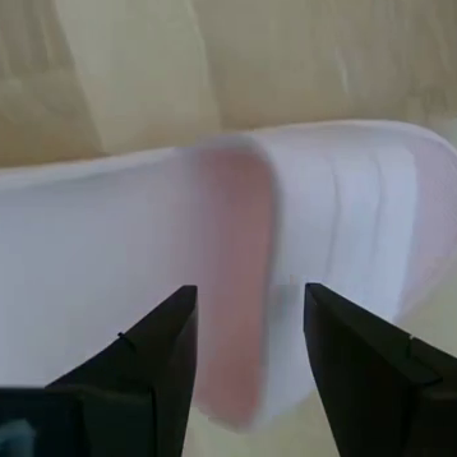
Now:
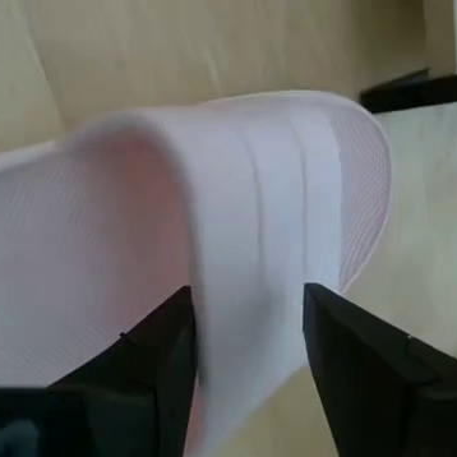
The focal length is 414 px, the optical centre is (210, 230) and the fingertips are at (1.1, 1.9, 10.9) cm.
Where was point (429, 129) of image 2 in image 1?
out of view
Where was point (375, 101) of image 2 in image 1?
out of view
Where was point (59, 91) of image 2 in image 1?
[219, 92]
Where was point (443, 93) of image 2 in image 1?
out of view
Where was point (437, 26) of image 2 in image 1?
out of view
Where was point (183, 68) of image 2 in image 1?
[319, 75]
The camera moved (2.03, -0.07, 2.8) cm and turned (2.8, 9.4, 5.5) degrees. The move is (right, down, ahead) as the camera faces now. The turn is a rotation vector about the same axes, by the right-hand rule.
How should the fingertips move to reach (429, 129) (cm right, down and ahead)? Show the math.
Match in image 1: out of view, so can't triangulate
Estimated depth ≈ 23.8 cm
Right of the camera = (x - centre x) · depth / focal length = (429 - 210) · 23.8 / 414 = 12.6 cm
Down from the camera = (y - centre y) · depth / focal length = (129 - 230) · 23.8 / 414 = -5.8 cm
Offset = (right, down, depth) - fingertips = (12.6, -5.8, 23.8) - (1.1, 1.9, 10.9) = (11.5, -7.7, 12.9) cm
Would closing now pinch that exact spot? no
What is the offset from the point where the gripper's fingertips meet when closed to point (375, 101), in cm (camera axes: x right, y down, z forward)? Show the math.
Match in image 1: out of view, so can't triangulate
Estimated depth ≈ 19.8 cm
Right of the camera = (x - centre x) · depth / focal length = (375 - 210) · 19.8 / 414 = 7.9 cm
Down from the camera = (y - centre y) · depth / focal length = (101 - 230) · 19.8 / 414 = -6.2 cm
Offset = (right, down, depth) - fingertips = (7.9, -6.2, 19.8) - (1.1, 1.9, 10.9) = (6.8, -8.1, 8.9) cm
Would closing now pinch that exact spot? no
